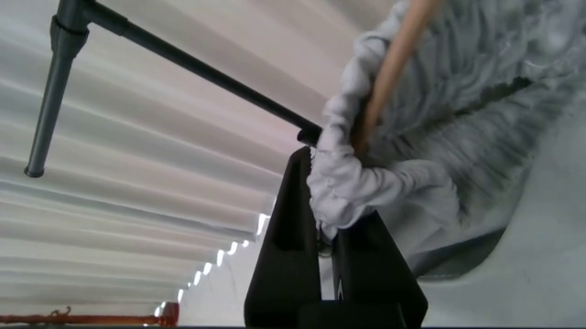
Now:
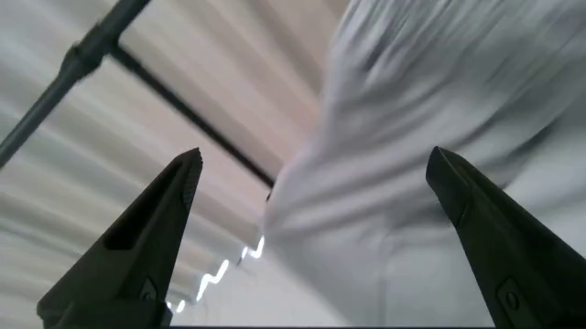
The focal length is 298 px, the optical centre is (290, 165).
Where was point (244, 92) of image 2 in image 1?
[256, 24]
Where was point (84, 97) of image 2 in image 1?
[101, 65]
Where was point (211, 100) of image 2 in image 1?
[224, 40]
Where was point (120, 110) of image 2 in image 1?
[138, 71]
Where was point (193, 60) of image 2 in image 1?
out of view
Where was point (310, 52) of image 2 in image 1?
out of view
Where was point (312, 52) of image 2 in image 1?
out of view
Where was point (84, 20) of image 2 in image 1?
out of view
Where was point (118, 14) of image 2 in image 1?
out of view
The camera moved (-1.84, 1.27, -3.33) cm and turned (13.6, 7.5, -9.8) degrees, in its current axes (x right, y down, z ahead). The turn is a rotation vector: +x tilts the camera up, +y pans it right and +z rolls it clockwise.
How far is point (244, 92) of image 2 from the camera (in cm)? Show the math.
Same point in image 1: (256, 24)
Lens distortion: small
With the camera's turn undone = (256, 24) rotated by (-13.6, -7.5, 9.8) degrees = (237, 95)
Disparity in x = 237 − 244 = -7 px, too small to triangulate
Depth by eye ≈ 119.7 cm
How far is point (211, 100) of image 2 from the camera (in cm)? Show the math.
Same point in image 1: (224, 40)
Lens distortion: small
With the camera's turn undone = (224, 40) rotated by (-13.6, -7.5, 9.8) degrees = (204, 102)
Disparity in x = 204 − 211 = -7 px, too small to triangulate
Depth by eye ≈ 120.1 cm
